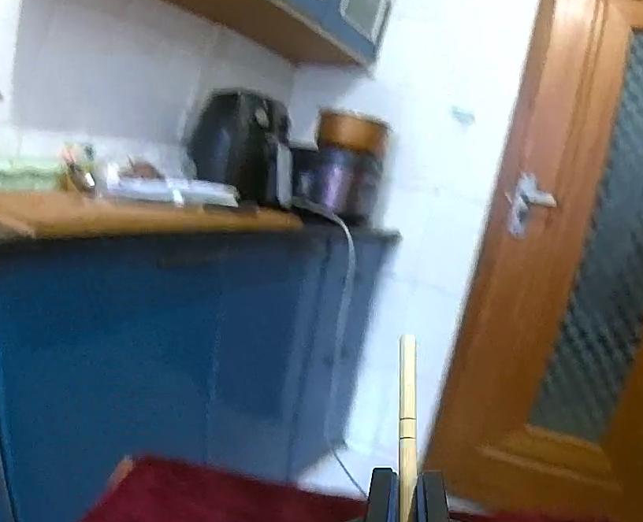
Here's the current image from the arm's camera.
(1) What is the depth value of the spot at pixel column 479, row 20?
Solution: about 1.4 meters
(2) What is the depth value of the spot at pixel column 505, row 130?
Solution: about 1.4 meters
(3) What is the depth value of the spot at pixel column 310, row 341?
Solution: about 1.3 meters
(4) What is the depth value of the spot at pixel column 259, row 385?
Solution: about 1.1 meters
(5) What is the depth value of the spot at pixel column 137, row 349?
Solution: about 0.7 meters
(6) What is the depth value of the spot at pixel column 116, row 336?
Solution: about 0.7 meters
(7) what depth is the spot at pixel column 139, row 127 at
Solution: about 1.2 meters
